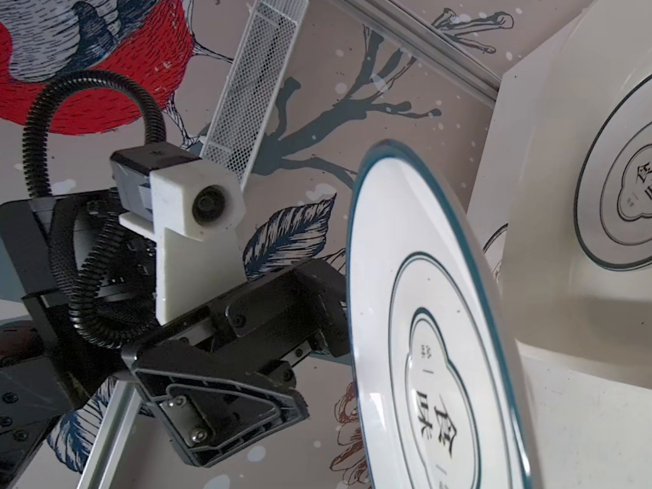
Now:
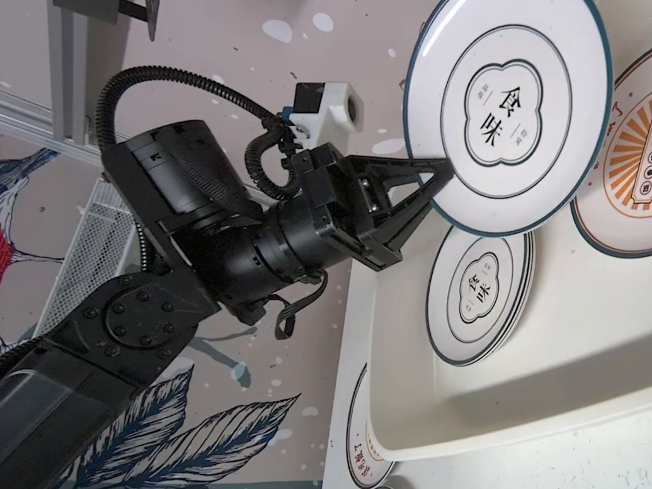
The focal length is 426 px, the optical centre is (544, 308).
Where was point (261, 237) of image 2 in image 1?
moved
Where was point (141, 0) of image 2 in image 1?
out of view
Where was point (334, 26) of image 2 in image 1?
out of view
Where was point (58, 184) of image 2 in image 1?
out of view
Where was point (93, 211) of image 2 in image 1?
[260, 11]
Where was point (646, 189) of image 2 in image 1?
out of view
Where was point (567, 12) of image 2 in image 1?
out of view
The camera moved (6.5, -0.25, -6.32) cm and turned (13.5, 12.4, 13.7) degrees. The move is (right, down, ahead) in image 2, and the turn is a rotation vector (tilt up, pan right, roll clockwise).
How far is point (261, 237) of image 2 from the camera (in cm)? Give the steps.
Same point in image 1: it moved, so can't triangulate
Estimated depth ≈ 31.7 cm
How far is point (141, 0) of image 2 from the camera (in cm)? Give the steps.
Same point in image 1: out of view, so can't triangulate
Estimated depth ≈ 36.5 cm
